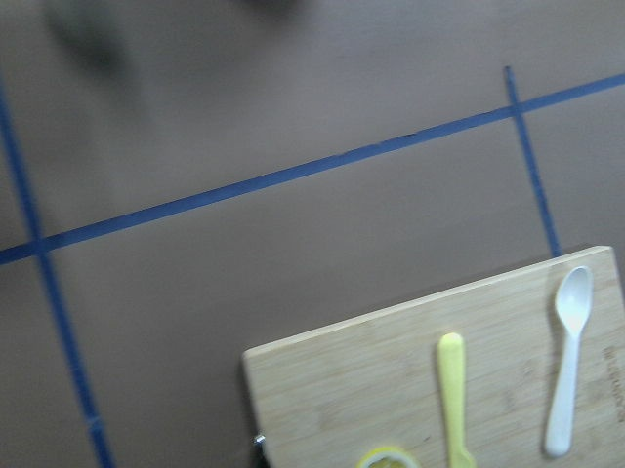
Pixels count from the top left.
### Quick one: depth of the surface at [372, 169], in cm? Leave out the unit.
37.7

### Tell me the distance from the viewpoint to the surface at [144, 122]. Give it in cm. Leave out the unit.
34.6

### Can you tell how far the surface at [254, 259] is from the camera, in cm? Leave out the unit.
35.8

### Now find how far the surface at [214, 305] is from the surface at [508, 381]. Give it in cm. Leave out the unit.
24.9

### What distance is there between the surface at [254, 259] and the surface at [272, 384], in cm? Leave out the unit.
9.6

### Does the surface at [372, 28] lie beyond 20 centimeters of the camera? Yes or no?
yes

### The surface at [144, 122] to the surface at [372, 169], how far, in cm? Leave out the unit.
18.3

